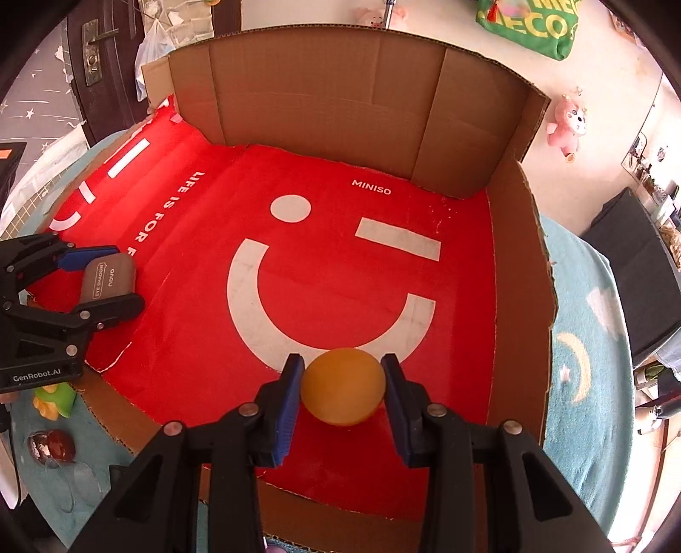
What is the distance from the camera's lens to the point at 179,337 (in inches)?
5.40

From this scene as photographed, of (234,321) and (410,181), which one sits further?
(410,181)

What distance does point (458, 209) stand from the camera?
20.9 centimetres

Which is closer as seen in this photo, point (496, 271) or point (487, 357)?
point (487, 357)

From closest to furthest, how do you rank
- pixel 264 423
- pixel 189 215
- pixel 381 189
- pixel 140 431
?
1. pixel 264 423
2. pixel 140 431
3. pixel 189 215
4. pixel 381 189

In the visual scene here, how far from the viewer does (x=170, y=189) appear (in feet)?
0.67

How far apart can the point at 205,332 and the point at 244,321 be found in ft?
0.09

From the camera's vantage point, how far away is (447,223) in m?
0.20

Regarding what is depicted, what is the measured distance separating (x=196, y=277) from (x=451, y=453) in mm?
172

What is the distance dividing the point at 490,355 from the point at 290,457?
116 millimetres

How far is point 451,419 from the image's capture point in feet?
0.23

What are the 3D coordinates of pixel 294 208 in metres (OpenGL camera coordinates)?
(-0.037, 0.069, -0.197)

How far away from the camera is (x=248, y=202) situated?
0.640ft

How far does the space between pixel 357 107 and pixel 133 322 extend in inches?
9.37

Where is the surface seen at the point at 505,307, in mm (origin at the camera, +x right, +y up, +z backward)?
(90, -7, -122)

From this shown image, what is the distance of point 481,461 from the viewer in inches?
2.42

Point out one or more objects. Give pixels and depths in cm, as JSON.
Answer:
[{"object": "red-lined cardboard box", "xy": [519, 272], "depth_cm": 11.5}, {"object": "orange ball", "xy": [343, 387], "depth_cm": 10.6}]

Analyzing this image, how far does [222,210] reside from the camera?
188 millimetres
